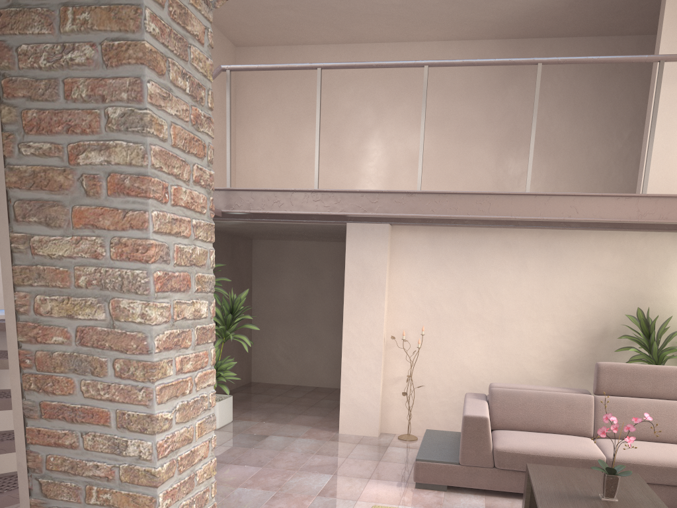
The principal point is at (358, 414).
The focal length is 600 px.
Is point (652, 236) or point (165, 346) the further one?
point (652, 236)

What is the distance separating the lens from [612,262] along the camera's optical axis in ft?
17.7

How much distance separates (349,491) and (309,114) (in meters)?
5.26

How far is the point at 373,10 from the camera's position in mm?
6248

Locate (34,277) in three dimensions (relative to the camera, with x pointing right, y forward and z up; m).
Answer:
(-0.89, 1.64, 0.37)

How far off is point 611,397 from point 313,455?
2.47 metres

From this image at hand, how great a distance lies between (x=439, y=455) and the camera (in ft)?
14.8

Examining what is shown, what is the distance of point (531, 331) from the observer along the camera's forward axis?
5.64 m

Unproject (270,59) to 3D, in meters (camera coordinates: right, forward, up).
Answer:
(-1.08, 7.33, 4.33)

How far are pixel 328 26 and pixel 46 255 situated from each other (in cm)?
640

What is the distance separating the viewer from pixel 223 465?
4.81 metres

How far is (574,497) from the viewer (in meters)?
3.35

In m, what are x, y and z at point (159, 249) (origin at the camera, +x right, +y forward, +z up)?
(-0.53, 1.60, 0.44)

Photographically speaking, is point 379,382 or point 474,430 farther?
point 379,382

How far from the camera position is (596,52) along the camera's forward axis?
21.8 ft

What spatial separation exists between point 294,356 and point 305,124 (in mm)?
3026

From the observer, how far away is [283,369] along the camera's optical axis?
28.6 ft

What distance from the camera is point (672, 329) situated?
5.40 meters

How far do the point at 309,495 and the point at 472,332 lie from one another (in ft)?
8.19

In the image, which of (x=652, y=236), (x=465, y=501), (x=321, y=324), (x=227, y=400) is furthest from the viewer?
(x=321, y=324)

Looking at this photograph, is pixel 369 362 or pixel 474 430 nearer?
pixel 474 430

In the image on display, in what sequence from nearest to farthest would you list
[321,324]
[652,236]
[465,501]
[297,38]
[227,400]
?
[465,501] < [652,236] < [227,400] < [297,38] < [321,324]

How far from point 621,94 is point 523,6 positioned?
60.6 inches
